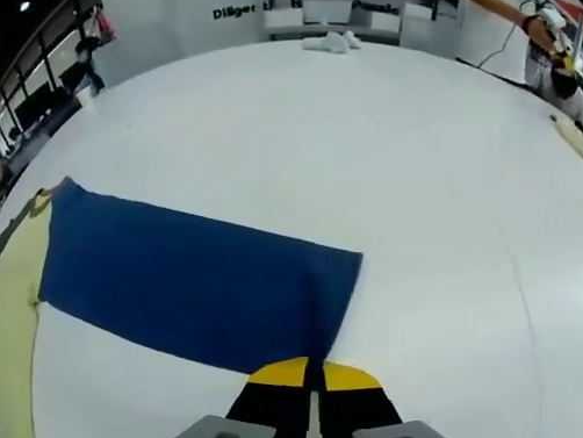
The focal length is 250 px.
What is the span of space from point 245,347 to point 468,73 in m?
0.883

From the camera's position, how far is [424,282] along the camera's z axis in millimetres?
138

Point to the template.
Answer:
(6,342)

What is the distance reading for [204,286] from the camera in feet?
0.468

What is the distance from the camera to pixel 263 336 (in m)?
0.122

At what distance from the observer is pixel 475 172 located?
8.11 inches

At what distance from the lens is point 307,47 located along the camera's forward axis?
1.830 feet

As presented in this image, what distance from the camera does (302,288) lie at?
13.9 centimetres

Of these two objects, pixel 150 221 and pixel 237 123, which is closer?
pixel 150 221

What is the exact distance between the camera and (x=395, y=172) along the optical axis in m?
0.206

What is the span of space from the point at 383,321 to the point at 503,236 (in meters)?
0.140

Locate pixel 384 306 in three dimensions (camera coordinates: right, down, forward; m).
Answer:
(0.055, 0.051, 0.132)

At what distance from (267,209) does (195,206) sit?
0.210ft

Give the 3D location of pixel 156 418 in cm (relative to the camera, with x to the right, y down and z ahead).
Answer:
(-8.5, 11.5, 9.4)

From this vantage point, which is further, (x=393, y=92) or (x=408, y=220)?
(x=393, y=92)

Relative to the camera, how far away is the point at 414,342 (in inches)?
4.53

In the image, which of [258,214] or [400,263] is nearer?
[400,263]

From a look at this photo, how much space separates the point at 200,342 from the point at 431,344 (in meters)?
0.135
